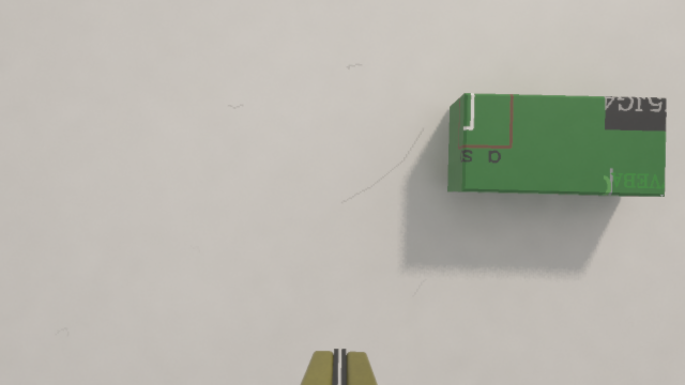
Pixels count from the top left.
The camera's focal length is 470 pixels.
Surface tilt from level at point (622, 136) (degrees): 0°
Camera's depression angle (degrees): 89°
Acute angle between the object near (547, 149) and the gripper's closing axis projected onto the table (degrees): 0°
